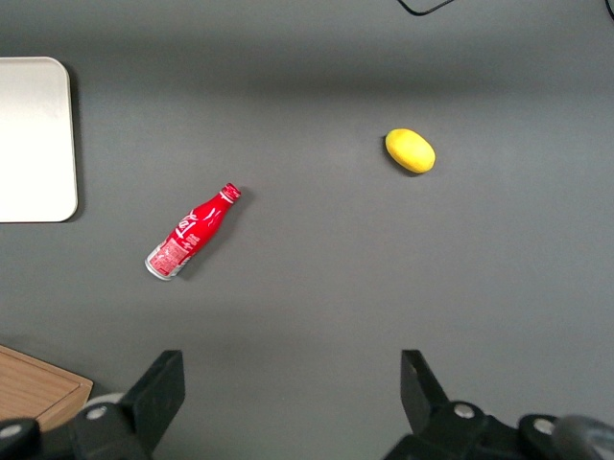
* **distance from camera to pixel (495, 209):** 59.2 cm
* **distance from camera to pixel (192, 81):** 57.0 cm
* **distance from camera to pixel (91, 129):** 57.7 cm
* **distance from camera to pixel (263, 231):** 59.4 cm
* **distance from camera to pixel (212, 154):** 58.1 cm
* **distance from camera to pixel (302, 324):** 61.3 cm
